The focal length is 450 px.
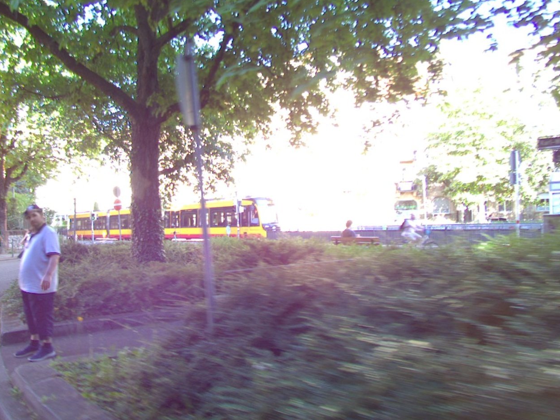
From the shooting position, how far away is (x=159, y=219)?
9.92 meters

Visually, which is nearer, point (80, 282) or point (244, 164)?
point (80, 282)

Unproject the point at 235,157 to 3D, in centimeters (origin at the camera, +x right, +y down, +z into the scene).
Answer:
(-199, -222, 1934)

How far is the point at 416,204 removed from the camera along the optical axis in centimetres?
5756

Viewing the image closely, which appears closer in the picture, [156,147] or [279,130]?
[156,147]

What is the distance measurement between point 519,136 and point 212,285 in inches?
1524

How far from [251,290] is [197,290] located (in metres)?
0.99

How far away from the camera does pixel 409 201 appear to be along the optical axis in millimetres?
56932

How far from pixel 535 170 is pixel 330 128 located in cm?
3230

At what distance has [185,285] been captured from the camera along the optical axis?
6.66 meters

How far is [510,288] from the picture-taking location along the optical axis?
2.84 metres

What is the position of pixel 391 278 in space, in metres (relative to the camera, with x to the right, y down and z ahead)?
(0.84, 0.51, 3.57)

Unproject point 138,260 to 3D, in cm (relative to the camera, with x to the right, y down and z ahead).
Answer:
(-299, 105, 910)

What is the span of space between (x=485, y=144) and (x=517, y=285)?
38.5 metres

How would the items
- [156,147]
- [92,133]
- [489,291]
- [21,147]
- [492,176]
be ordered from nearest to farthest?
[489,291] → [156,147] → [92,133] → [21,147] → [492,176]

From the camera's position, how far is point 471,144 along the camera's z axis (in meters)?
42.5

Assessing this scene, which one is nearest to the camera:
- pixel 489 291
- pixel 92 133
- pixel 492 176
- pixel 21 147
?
pixel 489 291

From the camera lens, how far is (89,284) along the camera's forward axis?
6319 millimetres

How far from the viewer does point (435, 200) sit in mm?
54840

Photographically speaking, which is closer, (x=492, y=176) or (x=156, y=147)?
(x=156, y=147)

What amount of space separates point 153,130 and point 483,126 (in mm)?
33266

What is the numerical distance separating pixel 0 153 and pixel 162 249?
64.2 feet

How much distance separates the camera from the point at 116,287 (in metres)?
6.29
